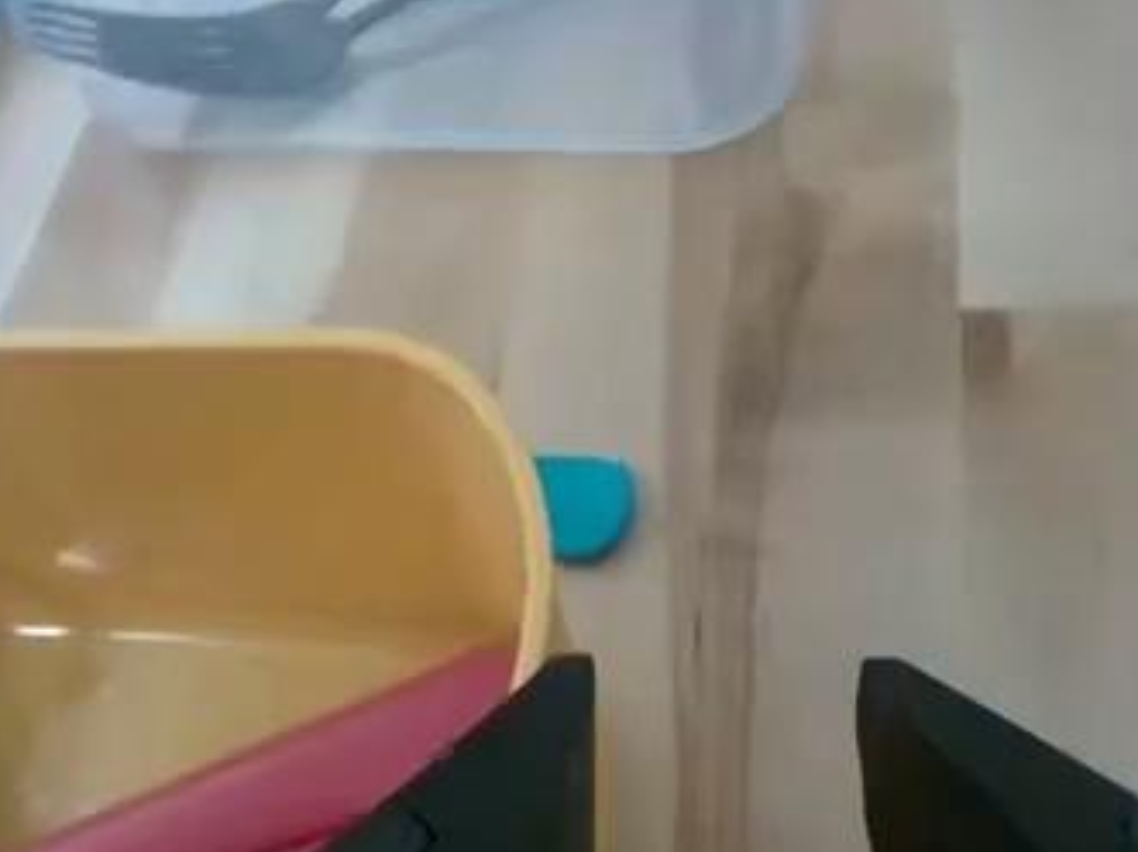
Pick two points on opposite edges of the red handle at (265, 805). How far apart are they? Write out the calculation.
Actual size ~ 1.6 cm
Edges: (243, 754), (283, 845)
Size in pixels = sqrt((283 - 243)**2 + (845 - 754)**2) = 99 px
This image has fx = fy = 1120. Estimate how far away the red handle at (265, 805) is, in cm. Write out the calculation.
Distance from the camera = focal length * actual size / size in pixels = 1120 * 1.6 / 99 = 18.1 cm
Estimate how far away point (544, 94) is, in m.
0.253
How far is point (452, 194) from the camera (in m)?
0.246
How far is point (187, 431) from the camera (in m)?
0.150
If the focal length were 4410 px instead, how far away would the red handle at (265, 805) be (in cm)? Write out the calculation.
Distance from the camera = focal length * actual size / size in pixels = 4410 * 1.6 / 99 = 71.3 cm
